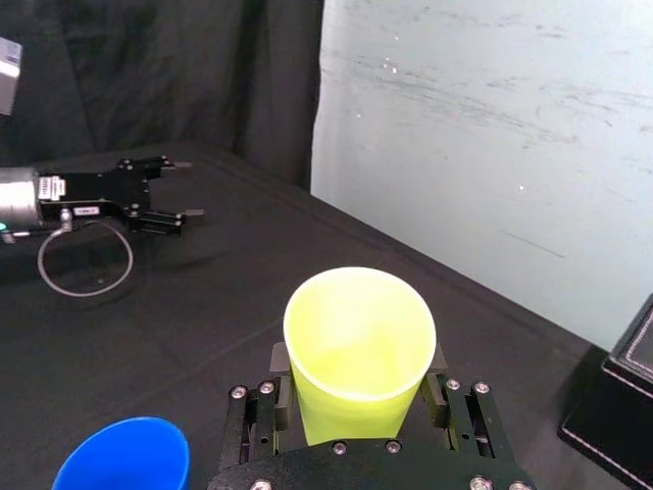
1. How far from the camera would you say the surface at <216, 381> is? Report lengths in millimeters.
approx. 354 mm
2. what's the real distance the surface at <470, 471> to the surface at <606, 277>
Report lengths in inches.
approx. 25.7 in
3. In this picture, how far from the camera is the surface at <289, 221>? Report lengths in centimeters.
approx. 61.3 cm
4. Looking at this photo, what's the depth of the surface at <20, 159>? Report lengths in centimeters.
approx. 71.2 cm
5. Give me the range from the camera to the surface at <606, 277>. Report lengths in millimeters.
approx. 632 mm
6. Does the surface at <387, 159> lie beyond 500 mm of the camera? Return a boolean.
true
